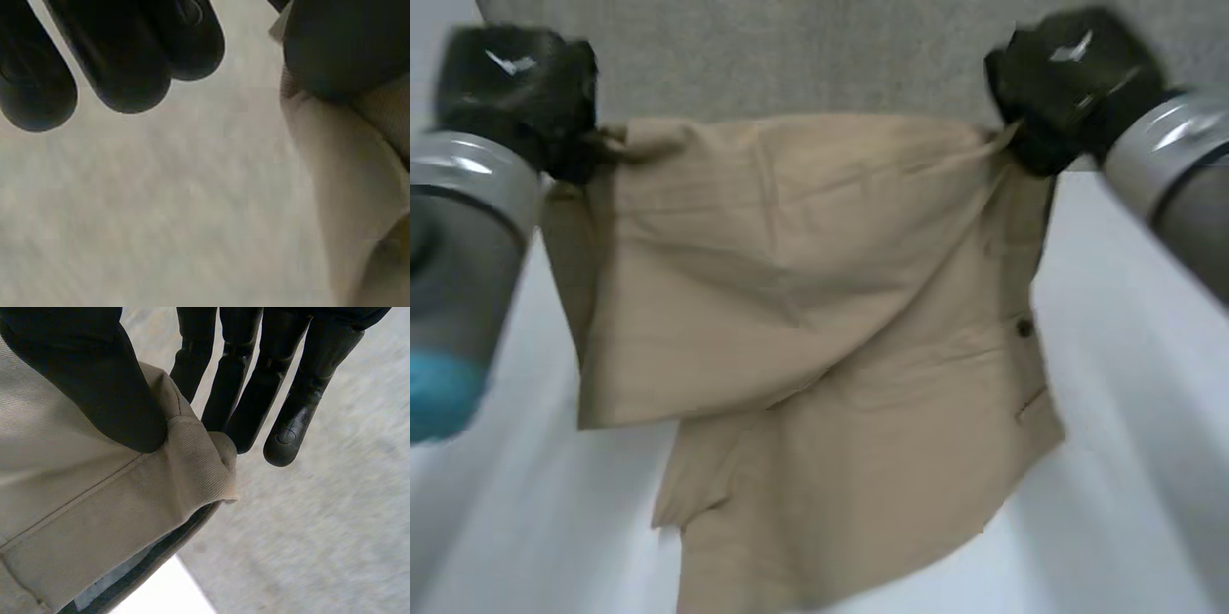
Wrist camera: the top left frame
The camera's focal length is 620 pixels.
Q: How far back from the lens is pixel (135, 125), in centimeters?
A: About 68.0 cm from the camera.
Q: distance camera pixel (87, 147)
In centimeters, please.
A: Around 68.1 cm.
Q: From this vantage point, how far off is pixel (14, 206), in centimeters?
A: 68.7 cm from the camera.
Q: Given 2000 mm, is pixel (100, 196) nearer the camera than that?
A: Yes.
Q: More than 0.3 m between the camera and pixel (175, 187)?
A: Yes.
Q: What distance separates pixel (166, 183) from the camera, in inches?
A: I'd estimate 27.2 in.
